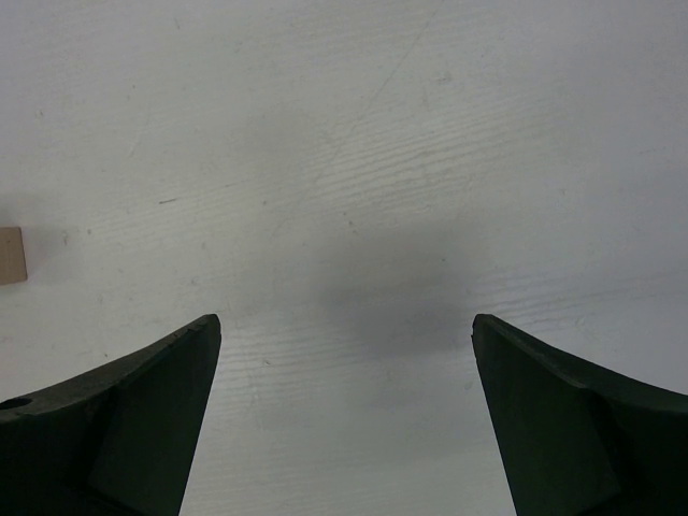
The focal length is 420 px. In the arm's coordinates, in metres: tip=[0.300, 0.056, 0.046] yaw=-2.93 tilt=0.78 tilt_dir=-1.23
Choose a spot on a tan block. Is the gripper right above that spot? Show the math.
Tan block: pixel (13, 263)
Spot straight below the gripper: (365, 289)
Gap right in the image ≈ -0.185 m
Gap up in the image ≈ 0.011 m
Image right, in the arm's axes = (cos(yaw), sin(yaw)) = (cos(-2.93), sin(-2.93)) = (-0.978, -0.210)
Image up, in the arm's axes = (-sin(yaw), cos(yaw)) = (0.210, -0.978)
Move = gap right * image right + gap up * image up = -0.185 * (-0.978, -0.210) + 0.011 * (0.210, -0.978) = (0.183, 0.028) m
New position = tip + move = (0.300, 0.056) + (0.183, 0.028) = (0.483, 0.084) m
Distance to move = sqrt(0.183^2 + 0.028^2) = 0.185 m
Lined up (within 0.02 m)? 0.185 >= 0.02, so no
